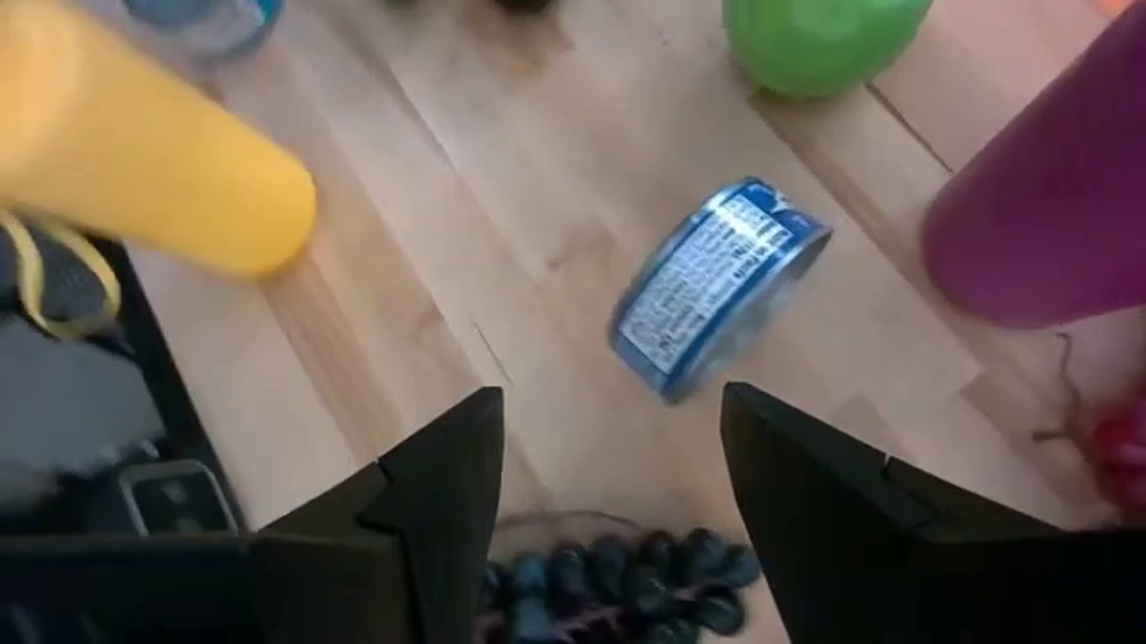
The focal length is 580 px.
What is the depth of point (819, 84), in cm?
23.4
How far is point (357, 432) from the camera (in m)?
0.285
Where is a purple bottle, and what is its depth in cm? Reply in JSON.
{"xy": [1035, 220], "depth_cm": 16.7}
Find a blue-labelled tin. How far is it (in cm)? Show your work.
Pixel: (709, 288)
Edges: (636, 371), (787, 201)
Apparent span = sqrt((787 - 636)**2 + (371 - 201)**2) = 227 px
Actual span ~ 7.5 cm
Distance from the camera = focal length * actual span / apparent span = 580 * 7.5 / 227 = 19.2 cm
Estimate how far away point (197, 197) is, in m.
0.242
